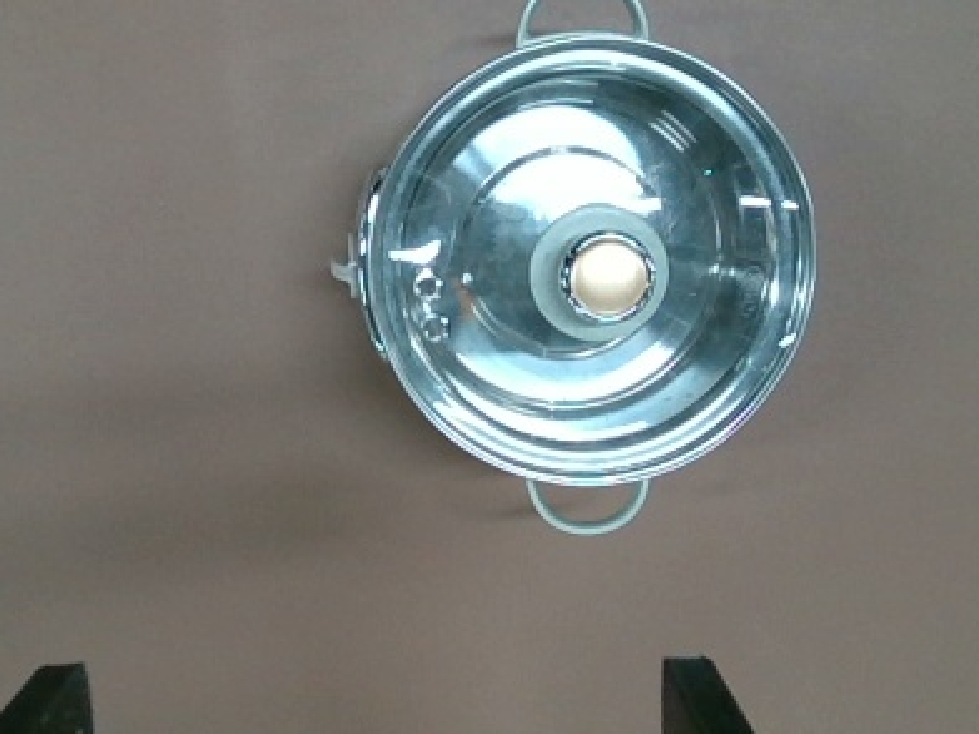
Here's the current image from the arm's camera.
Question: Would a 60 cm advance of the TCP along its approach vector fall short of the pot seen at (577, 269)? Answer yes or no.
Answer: no

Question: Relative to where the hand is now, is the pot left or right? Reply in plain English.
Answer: Horizontally, the pot is offset from the gripper to the right.

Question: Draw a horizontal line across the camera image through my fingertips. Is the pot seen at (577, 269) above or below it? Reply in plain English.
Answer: The pot seen at (577, 269) appears above the fingertips in the camera image.

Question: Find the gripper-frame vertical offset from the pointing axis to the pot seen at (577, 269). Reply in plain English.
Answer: The up/down offset of the pot seen at (577, 269) from the tool axis, in the tool frame, is 4.8 cm up.

